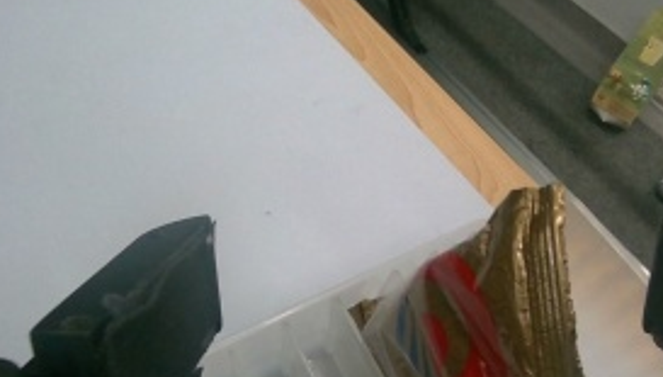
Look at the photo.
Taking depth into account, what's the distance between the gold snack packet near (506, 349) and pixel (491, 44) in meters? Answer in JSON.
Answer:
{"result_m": 1.495}
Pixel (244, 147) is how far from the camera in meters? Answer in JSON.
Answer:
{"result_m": 0.358}
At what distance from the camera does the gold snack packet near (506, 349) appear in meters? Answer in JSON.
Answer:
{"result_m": 0.102}
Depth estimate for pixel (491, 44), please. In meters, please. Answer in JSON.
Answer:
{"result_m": 1.469}
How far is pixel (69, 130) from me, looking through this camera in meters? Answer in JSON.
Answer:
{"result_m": 0.352}
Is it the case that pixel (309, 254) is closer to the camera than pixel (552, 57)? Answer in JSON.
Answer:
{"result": true}
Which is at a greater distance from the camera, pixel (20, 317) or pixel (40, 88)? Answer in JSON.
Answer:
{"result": "pixel (40, 88)"}
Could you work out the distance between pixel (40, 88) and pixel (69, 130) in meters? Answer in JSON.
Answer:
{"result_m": 0.041}
